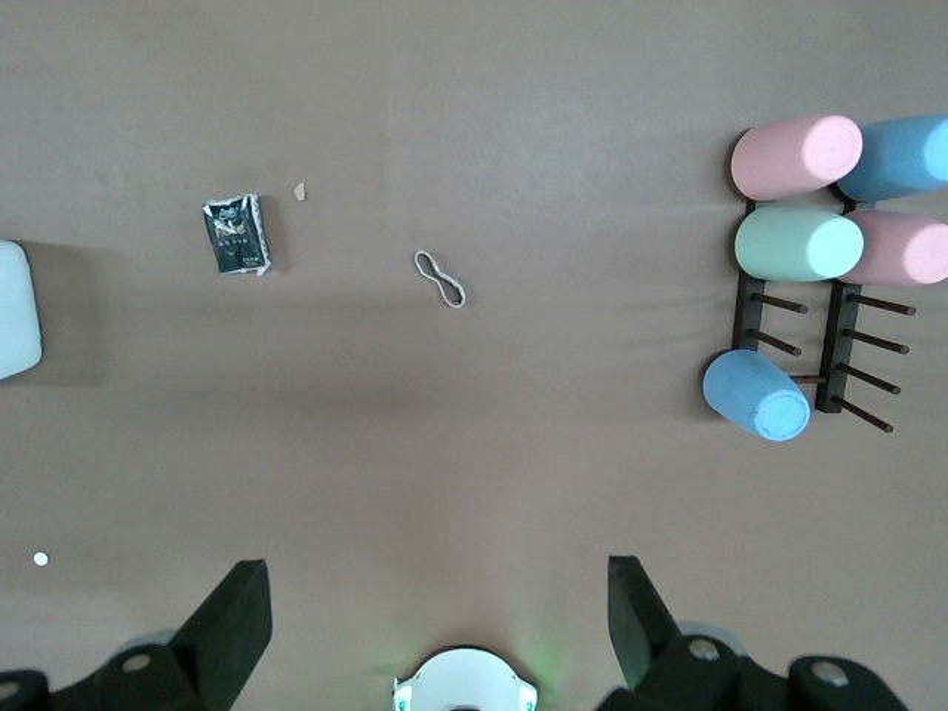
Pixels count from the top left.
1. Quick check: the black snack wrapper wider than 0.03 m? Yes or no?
Yes.
